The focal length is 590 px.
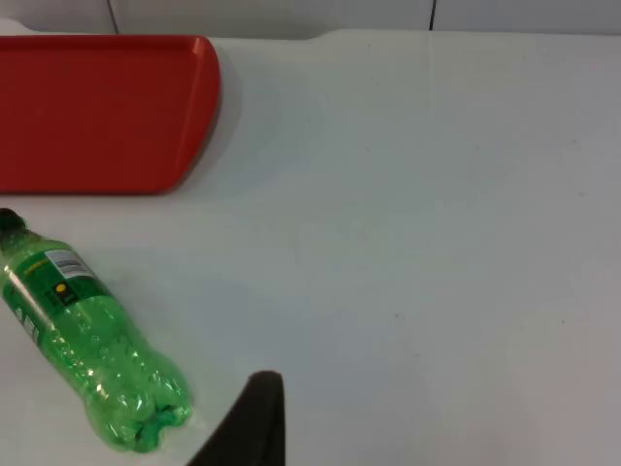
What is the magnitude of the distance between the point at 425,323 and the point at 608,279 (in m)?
0.155

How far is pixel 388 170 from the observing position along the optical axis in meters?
0.564

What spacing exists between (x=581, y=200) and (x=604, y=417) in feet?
0.686

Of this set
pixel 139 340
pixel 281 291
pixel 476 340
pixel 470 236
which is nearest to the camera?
pixel 139 340

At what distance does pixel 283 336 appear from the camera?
17.69 inches

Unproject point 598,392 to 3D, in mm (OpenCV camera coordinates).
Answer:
(201, 99, 415)

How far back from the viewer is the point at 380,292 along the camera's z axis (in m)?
0.473

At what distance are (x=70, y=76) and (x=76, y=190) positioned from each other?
193 mm

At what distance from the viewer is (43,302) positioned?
406mm

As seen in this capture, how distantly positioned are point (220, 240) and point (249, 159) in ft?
0.346

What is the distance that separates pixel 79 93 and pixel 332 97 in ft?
0.900

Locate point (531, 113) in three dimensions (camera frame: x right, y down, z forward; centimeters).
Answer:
(22.8, -14.1, 61.4)

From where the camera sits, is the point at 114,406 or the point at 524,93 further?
the point at 524,93

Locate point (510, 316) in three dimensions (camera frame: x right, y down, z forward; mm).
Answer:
(154, 51, 456)

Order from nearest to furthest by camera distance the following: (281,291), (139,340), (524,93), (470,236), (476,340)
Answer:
(139,340), (476,340), (281,291), (470,236), (524,93)

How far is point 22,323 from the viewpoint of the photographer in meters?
0.418

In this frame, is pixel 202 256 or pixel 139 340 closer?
pixel 139 340

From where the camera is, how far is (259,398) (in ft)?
0.329

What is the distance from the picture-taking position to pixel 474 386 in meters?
0.420

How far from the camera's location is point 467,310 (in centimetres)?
46.1

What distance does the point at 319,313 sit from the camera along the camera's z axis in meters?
0.462

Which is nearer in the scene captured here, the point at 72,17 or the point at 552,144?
the point at 552,144

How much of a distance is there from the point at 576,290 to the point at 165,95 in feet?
1.477
